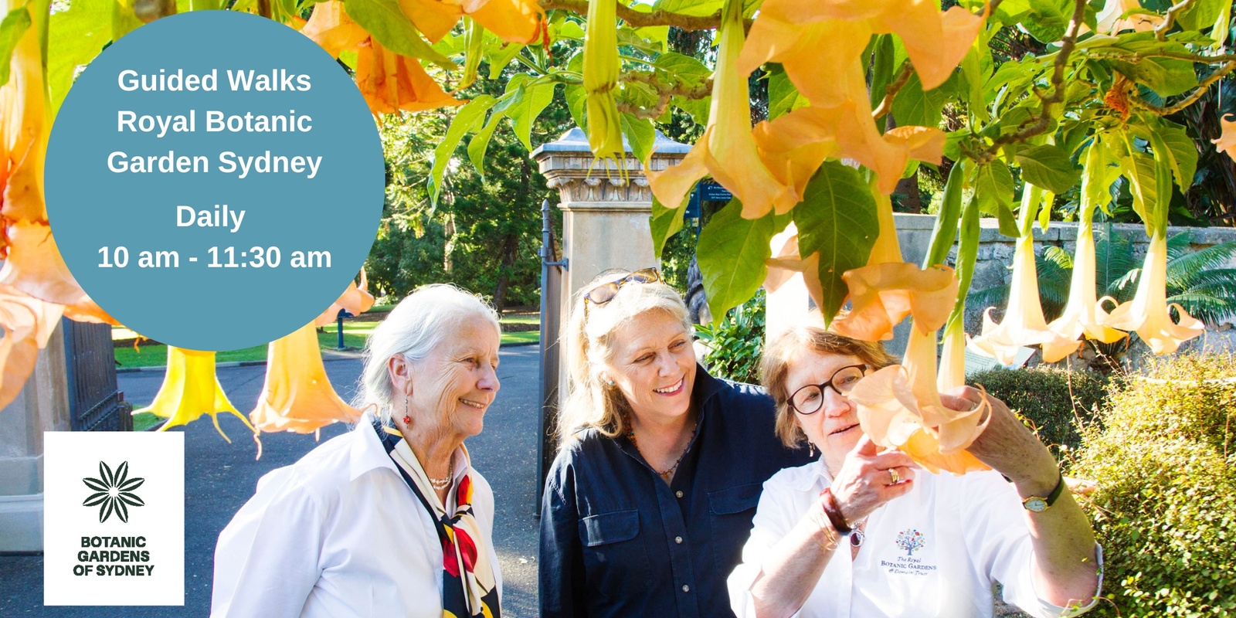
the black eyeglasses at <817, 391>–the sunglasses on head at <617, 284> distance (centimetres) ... 45
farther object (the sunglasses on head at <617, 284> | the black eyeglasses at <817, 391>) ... sunglasses on head
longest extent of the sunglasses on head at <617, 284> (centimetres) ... 14
